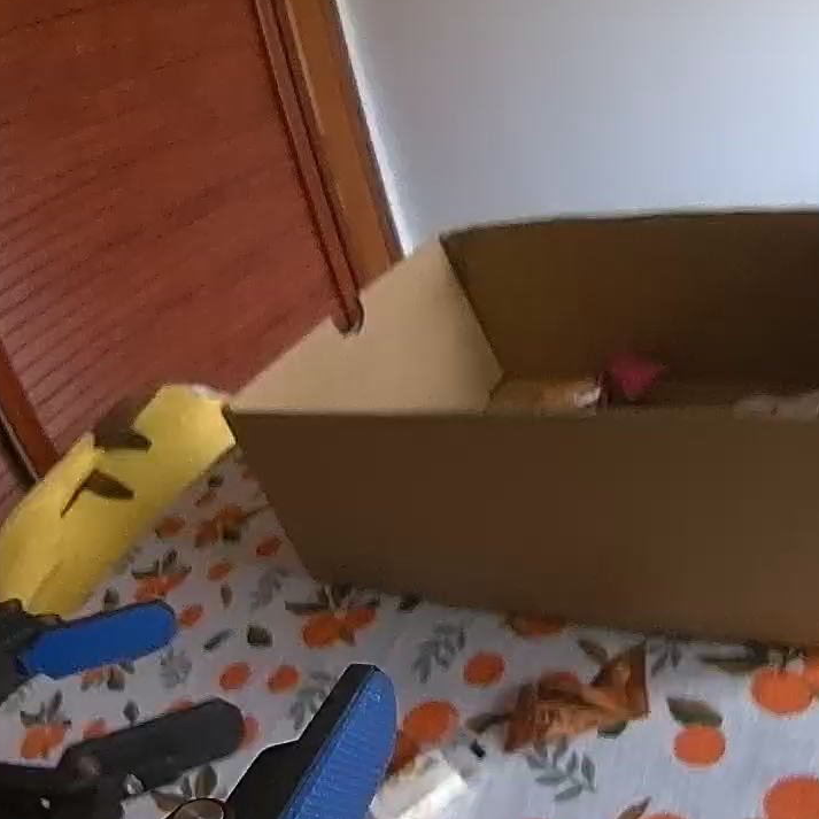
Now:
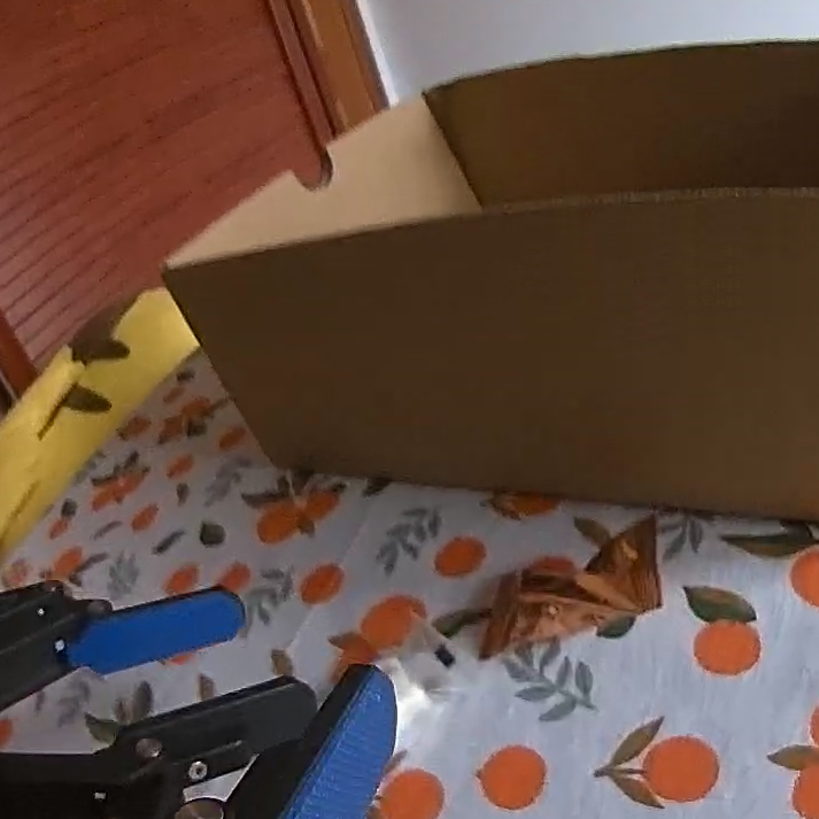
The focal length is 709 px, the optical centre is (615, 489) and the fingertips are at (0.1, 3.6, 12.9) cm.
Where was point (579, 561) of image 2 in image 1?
[584, 677]
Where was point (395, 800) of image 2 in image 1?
out of view
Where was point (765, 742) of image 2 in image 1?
[728, 816]
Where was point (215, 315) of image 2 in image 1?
[269, 456]
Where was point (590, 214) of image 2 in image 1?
[595, 422]
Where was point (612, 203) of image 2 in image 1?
[613, 415]
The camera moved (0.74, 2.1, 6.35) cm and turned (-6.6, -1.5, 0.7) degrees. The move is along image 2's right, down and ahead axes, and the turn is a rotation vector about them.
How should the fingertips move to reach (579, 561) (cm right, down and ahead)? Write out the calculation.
In image 1: (584, 677)
Lens distortion: too large to triangulate
Depth ≈ 24.9 cm
Right of the camera = (x - centre x) × depth / focal length = (579 - 615) × 24.9 / 709 = -1.3 cm
Down from the camera = (y - centre y) × depth / focal length = (561 - 489) × 24.9 / 709 = 2.5 cm
From the fingertips = (right, down, depth) - fingertips = (-1.3, 2.5, 24.9) - (0.1, 3.6, 12.9) = (-1.4, -1.1, 12.0) cm
Between the fingers? no
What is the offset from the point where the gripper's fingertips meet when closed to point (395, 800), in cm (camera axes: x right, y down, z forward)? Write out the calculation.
In image 1: out of view, so can't triangulate
Depth ≈ 19.4 cm
Right of the camera ≈ -6.7 cm
Down from the camera ≈ 9.5 cm
From the fingertips = (right, down, depth) - fingertips = (-6.7, 9.5, 19.4) - (0.1, 3.6, 12.9) = (-6.8, 5.9, 6.5) cm
Between the fingers? no
